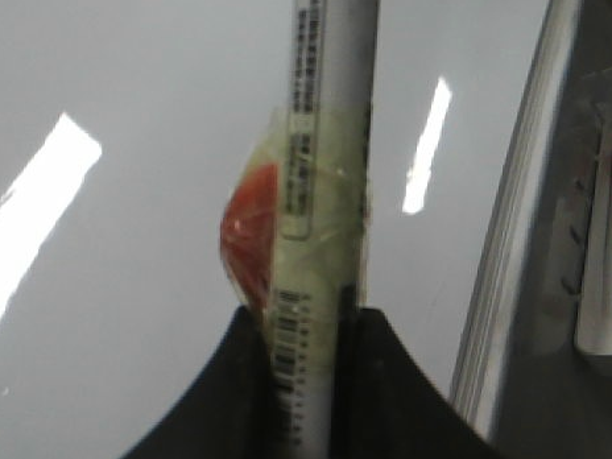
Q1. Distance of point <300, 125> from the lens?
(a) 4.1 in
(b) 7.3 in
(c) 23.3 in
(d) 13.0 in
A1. (a) 4.1 in

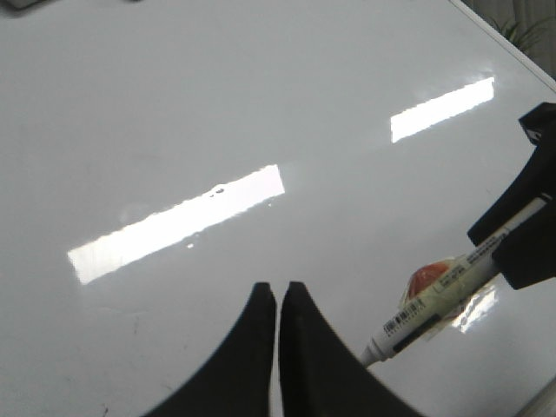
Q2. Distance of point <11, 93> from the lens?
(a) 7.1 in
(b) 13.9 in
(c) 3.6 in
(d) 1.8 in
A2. (b) 13.9 in

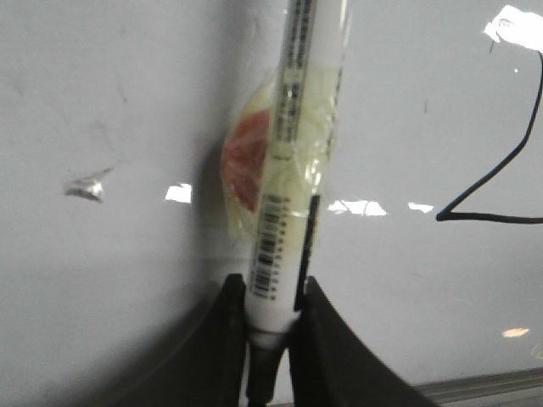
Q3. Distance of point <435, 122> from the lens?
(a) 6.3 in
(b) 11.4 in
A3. (a) 6.3 in

